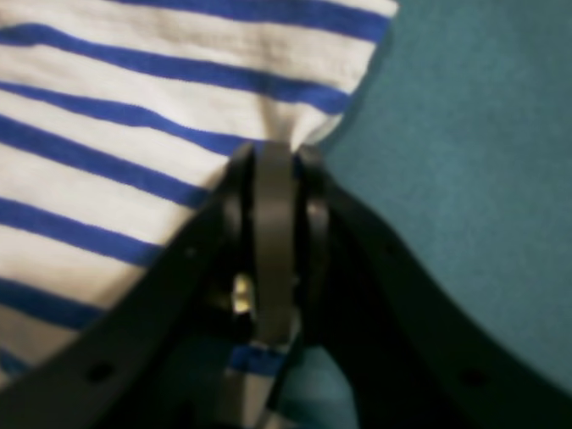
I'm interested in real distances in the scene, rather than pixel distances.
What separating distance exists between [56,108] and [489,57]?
10.6cm

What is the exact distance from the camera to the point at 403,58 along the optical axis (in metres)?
0.109

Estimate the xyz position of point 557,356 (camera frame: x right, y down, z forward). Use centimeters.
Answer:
(6.5, 3.4, 11.1)

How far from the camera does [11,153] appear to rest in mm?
117

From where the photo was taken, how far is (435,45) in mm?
108

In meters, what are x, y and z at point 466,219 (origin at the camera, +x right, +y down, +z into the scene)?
(0.043, 0.001, 0.111)

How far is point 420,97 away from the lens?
4.32 inches

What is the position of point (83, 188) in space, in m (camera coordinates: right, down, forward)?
(-0.051, -0.007, 0.117)

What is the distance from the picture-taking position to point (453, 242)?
112 mm

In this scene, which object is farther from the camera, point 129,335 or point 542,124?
point 542,124

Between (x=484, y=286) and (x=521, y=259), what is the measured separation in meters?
0.011

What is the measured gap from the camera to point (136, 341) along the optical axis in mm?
64

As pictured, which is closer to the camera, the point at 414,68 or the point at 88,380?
the point at 88,380

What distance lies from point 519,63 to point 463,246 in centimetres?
4.4

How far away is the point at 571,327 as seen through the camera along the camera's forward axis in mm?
110

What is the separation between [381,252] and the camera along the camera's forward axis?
0.268 ft

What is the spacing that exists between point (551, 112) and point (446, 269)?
1.70 inches

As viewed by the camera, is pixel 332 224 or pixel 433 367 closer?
pixel 433 367

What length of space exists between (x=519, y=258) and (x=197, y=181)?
0.263 ft

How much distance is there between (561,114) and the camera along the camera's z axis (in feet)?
0.343

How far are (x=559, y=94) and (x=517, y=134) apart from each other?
12 mm
